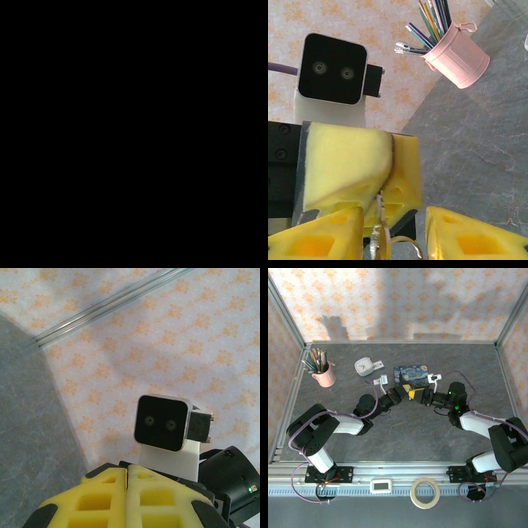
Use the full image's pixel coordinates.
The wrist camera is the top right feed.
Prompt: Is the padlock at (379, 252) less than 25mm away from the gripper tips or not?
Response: yes

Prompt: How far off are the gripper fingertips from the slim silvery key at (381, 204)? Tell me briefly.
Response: Right now, the slim silvery key at (381, 204) is 8mm from the gripper tips.

